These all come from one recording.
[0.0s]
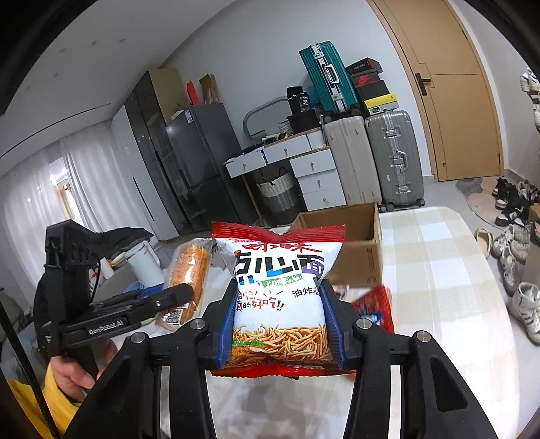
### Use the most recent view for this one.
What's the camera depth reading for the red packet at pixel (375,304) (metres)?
0.26 meters.

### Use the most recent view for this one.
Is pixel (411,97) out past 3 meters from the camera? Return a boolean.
False

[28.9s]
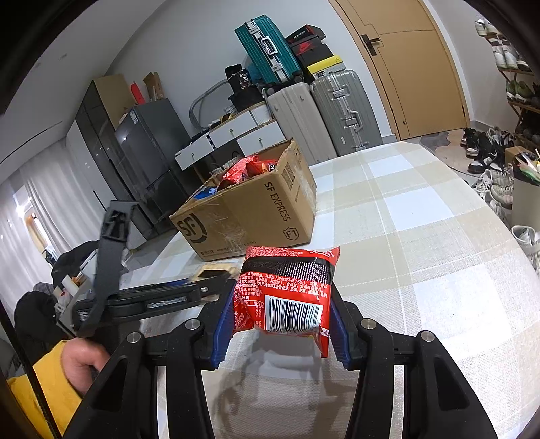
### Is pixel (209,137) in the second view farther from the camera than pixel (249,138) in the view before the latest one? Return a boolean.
False

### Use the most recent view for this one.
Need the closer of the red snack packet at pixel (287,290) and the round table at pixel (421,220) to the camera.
The red snack packet.

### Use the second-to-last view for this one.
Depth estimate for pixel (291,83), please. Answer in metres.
1.64 meters.

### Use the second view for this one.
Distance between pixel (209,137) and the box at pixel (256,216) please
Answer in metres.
1.52 meters.

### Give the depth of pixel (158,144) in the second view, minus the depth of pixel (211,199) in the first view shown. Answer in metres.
-0.59 meters.

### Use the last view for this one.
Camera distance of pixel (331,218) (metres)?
0.28 meters.

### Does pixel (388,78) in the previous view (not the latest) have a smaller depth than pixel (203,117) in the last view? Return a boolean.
True

